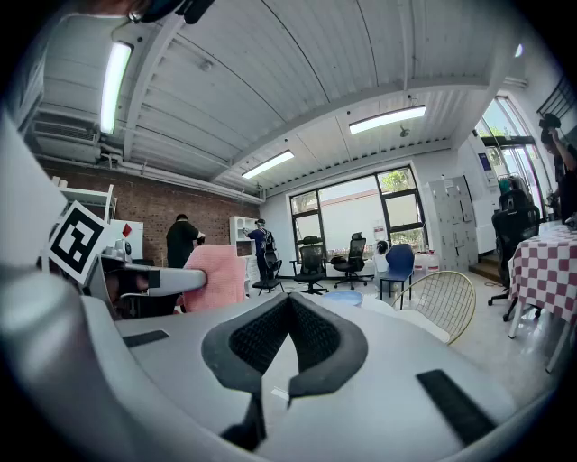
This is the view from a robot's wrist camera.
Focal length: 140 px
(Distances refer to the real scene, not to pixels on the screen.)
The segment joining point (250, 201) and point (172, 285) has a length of 14 ft.
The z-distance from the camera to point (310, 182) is 12 ft.
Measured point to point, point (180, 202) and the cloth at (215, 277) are 11 ft apart.
